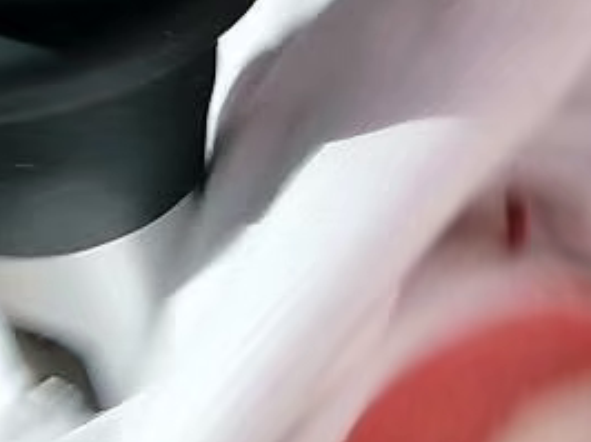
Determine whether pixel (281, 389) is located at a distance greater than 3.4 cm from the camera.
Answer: yes
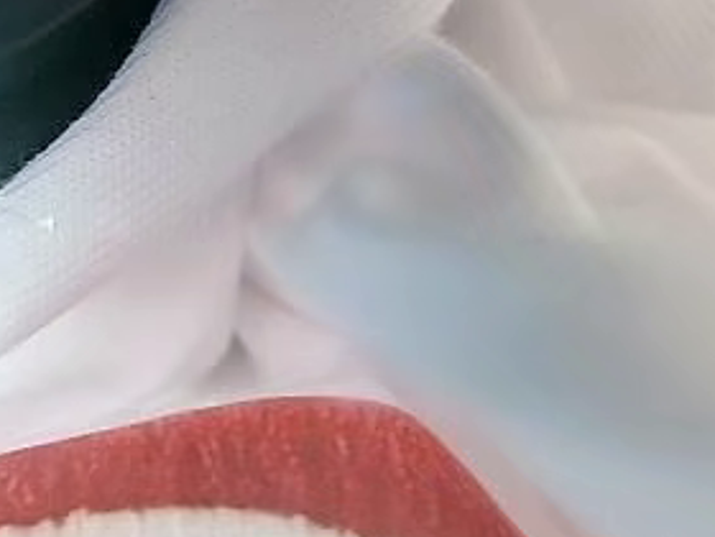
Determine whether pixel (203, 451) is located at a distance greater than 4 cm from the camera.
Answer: yes
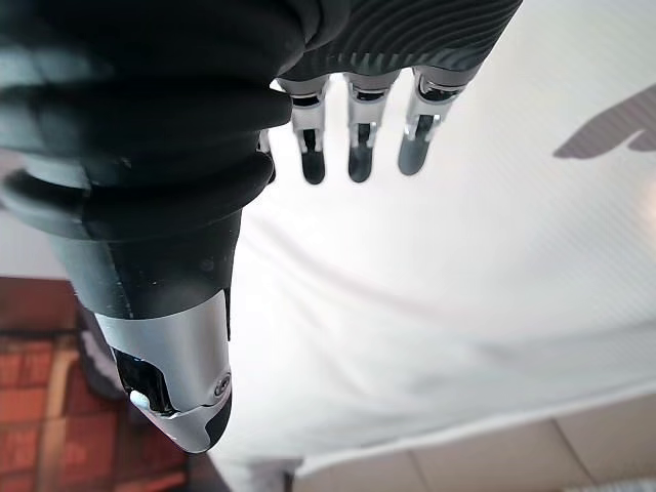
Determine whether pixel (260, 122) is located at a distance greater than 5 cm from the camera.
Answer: yes
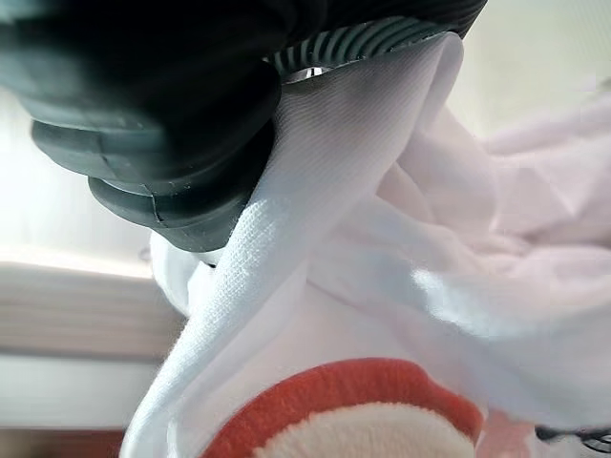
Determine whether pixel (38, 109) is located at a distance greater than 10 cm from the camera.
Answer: no
